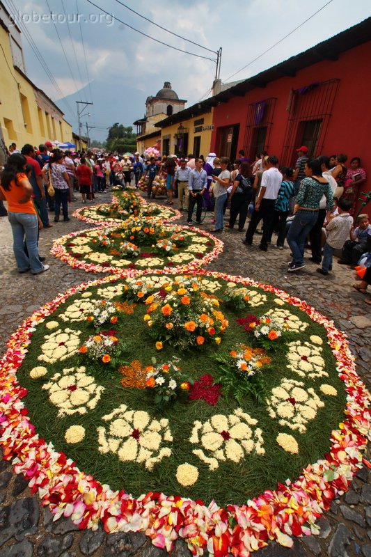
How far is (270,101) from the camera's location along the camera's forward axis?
10.6m

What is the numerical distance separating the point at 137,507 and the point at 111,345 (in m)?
1.54

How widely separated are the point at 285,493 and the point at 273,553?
37 centimetres

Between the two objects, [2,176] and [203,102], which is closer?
[2,176]

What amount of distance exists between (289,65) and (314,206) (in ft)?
20.4

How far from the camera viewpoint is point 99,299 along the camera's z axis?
4.53m

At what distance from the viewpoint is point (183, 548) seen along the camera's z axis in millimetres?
1789

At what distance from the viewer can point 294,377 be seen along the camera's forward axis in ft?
10.3

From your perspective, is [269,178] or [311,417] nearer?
[311,417]

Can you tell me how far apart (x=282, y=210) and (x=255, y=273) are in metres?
2.17

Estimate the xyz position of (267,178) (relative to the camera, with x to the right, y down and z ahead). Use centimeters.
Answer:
(185, -226, 644)

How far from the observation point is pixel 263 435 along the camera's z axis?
8.13ft

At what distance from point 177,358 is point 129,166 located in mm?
15537

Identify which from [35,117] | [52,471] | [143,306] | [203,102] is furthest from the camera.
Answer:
[35,117]

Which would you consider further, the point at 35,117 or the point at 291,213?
the point at 35,117

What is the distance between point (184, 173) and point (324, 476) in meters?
10.0

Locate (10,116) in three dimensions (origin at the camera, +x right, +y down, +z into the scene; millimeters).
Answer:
(-7849, -7241, 12766)

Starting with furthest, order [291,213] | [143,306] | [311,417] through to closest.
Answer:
[291,213] → [143,306] → [311,417]

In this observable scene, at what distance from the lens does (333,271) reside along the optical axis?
6.00 m

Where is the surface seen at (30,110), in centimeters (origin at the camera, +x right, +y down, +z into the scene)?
(-919, -995, 1689)

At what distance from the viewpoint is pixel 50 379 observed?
2961 millimetres

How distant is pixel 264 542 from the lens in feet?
5.98

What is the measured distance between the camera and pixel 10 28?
14211 millimetres
